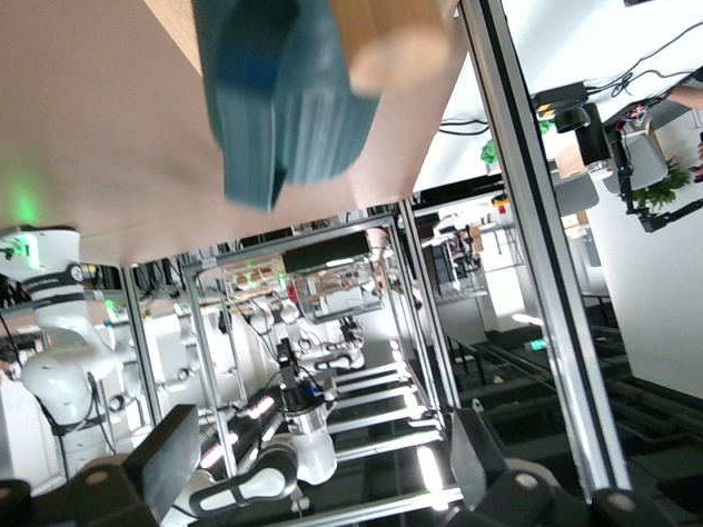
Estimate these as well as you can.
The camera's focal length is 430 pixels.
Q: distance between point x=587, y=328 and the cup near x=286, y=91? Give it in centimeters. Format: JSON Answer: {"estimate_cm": 47}
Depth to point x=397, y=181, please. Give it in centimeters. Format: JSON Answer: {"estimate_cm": 144}
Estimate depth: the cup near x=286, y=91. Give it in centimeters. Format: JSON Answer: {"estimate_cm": 13}
